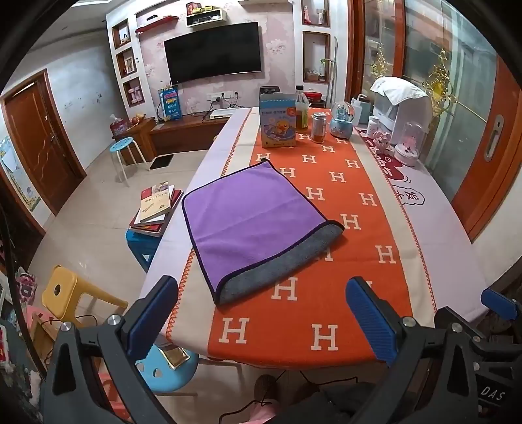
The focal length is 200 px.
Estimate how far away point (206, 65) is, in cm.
171.7
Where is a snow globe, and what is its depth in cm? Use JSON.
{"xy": [341, 119], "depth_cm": 68.9}
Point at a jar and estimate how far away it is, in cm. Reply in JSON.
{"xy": [318, 127], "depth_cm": 65.4}
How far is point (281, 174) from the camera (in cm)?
56.7
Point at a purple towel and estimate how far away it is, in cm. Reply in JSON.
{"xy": [247, 218], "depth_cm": 45.9}
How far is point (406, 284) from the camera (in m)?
0.318
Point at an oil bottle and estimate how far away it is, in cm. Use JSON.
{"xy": [302, 107], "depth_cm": 68.3}
